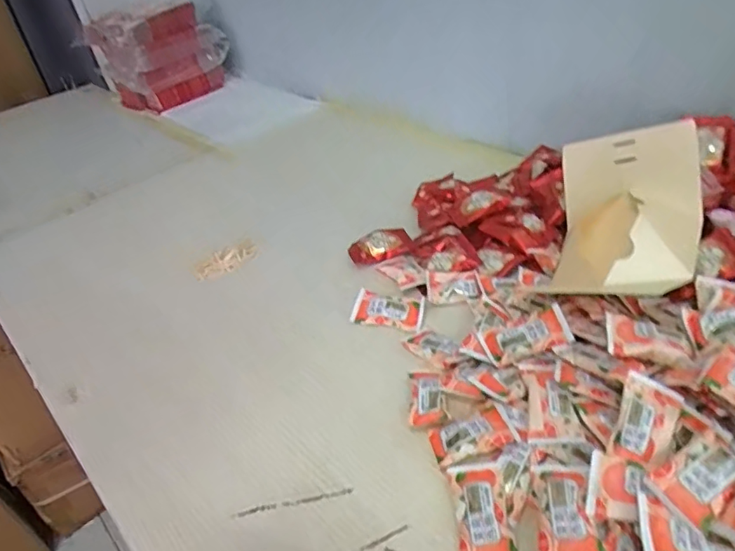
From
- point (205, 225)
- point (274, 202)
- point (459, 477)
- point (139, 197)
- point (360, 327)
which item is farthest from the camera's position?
point (274, 202)

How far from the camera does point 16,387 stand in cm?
91.3

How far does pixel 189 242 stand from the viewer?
1066 millimetres

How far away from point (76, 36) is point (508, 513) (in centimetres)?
116.7

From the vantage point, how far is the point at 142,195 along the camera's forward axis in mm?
895

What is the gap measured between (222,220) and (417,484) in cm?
82.1

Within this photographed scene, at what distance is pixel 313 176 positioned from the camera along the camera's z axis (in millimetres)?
1153

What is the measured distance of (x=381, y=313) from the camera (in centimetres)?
54.3

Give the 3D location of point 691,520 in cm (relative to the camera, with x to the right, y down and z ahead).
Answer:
(19.2, 14.5, 31.1)

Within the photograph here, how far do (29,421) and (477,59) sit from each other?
1307mm

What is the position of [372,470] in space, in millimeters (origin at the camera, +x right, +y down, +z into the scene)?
(4, 154, 414)

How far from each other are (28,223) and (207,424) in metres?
0.49

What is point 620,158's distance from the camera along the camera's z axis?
0.53m

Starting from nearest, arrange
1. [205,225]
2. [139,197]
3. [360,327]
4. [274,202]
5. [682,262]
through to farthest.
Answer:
[682,262]
[360,327]
[139,197]
[205,225]
[274,202]

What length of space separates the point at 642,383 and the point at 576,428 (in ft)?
0.19

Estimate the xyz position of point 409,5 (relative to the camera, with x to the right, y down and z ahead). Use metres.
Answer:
(0.104, -0.663, 1.285)

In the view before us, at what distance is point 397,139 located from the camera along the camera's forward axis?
125.3 centimetres

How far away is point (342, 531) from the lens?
1.244ft

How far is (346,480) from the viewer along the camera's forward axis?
1.343 ft

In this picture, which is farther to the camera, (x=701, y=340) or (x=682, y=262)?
(x=682, y=262)

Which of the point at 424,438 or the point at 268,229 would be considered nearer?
the point at 424,438

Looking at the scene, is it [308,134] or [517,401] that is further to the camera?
[308,134]

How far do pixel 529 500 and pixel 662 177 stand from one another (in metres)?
0.33
